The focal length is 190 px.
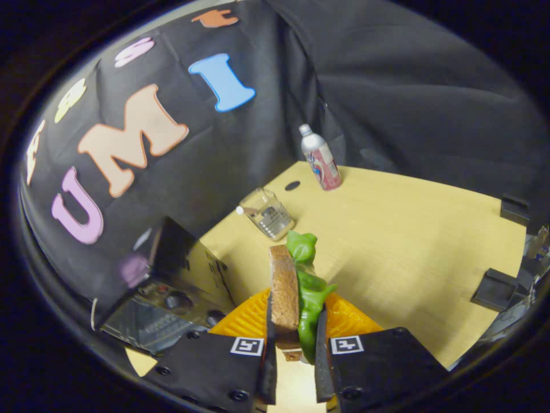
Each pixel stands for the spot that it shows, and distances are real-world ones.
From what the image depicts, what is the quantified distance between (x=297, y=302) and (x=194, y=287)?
19.2cm

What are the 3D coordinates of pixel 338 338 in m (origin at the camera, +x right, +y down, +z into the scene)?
(0.025, 0.065, 0.058)

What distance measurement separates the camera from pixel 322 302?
0.298 feet

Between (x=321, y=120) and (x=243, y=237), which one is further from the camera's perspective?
(x=321, y=120)

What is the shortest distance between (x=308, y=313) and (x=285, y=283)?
0.079ft

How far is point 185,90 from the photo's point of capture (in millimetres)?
482

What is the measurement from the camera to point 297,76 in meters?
0.654

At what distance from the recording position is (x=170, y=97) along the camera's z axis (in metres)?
0.467

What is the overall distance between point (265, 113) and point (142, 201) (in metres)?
0.588

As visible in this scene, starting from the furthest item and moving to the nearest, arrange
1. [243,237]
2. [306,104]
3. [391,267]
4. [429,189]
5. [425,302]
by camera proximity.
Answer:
[306,104]
[243,237]
[429,189]
[391,267]
[425,302]

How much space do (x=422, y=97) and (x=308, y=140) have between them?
433 millimetres

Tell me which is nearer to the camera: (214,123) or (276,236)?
(276,236)

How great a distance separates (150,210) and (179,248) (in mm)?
421

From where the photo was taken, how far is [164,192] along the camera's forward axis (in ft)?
1.913

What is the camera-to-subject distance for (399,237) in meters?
0.257

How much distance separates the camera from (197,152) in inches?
23.51

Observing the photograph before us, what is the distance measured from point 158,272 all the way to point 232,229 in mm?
417

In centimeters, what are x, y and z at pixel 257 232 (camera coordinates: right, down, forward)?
(-4.8, 7.8, 50.3)

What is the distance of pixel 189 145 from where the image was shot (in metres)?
0.575

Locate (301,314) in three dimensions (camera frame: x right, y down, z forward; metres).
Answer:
(0.013, 0.067, 0.086)

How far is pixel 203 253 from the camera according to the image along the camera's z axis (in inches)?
14.29

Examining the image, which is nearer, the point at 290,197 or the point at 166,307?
the point at 166,307

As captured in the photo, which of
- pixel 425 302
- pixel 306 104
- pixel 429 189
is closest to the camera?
pixel 425 302
